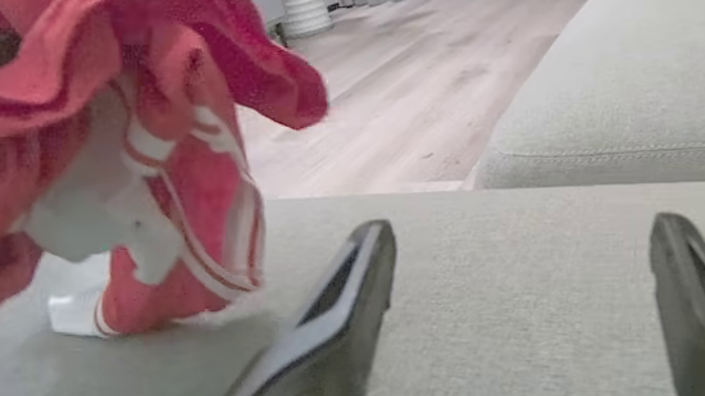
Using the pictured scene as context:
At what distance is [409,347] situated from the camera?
289 mm

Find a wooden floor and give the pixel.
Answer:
[435, 62]

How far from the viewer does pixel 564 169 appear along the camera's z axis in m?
0.550

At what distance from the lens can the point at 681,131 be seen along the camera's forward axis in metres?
0.500

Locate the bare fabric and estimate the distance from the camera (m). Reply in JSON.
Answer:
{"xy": [523, 228], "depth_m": 0.361}

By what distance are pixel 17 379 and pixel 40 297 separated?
10.0cm

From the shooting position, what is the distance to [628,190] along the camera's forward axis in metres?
0.376

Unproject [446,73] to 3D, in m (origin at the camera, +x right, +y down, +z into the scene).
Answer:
(0.314, -0.421, 2.137)

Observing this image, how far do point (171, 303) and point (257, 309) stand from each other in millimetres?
43

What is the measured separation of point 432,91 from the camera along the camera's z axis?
1980 mm

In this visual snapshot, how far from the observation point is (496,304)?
0.296m

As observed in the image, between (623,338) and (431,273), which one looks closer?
(623,338)

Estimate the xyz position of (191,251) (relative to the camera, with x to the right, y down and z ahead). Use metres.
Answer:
(-0.069, 0.024, 0.309)

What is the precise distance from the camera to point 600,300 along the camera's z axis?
27.2 centimetres

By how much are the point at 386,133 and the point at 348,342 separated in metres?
1.663

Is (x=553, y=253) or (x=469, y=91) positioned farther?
(x=469, y=91)

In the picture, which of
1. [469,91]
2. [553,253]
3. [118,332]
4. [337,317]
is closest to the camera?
[337,317]

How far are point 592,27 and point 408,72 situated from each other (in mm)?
1459

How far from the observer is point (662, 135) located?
0.508 m
